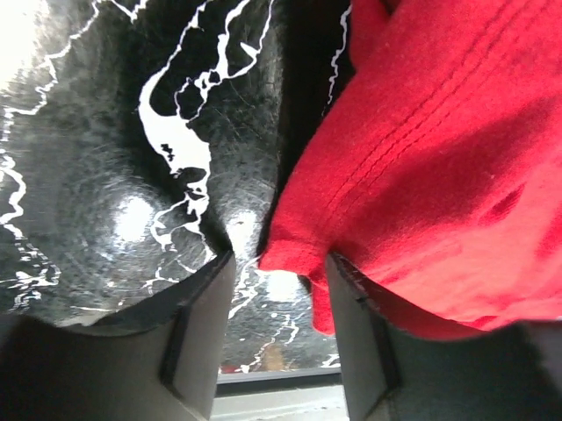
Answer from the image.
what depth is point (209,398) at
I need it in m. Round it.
It's roughly 0.11 m from the lens.
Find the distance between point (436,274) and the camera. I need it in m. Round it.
0.21 m, roughly.
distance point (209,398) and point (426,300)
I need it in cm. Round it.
That's roughly 18 cm.
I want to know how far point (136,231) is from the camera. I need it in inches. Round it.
Its depth is about 5 in.
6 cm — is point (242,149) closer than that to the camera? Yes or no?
No
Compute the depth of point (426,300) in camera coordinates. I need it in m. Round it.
0.24 m, roughly.
